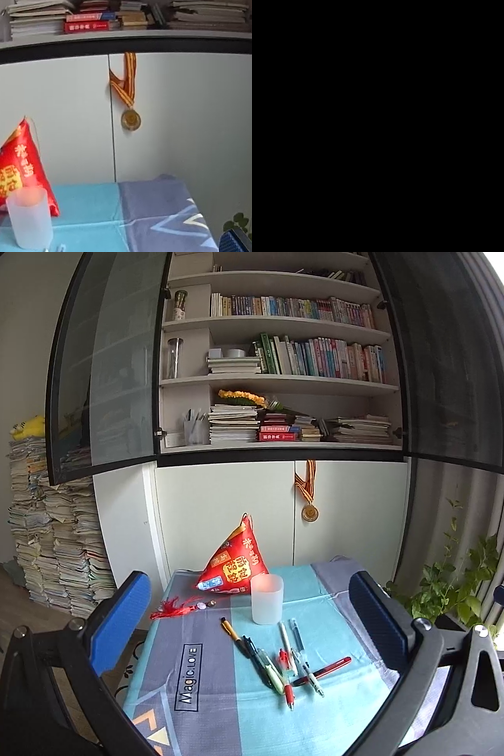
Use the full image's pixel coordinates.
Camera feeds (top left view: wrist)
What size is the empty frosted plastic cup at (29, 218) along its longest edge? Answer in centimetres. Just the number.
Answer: 12
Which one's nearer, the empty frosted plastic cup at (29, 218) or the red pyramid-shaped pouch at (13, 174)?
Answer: empty frosted plastic cup
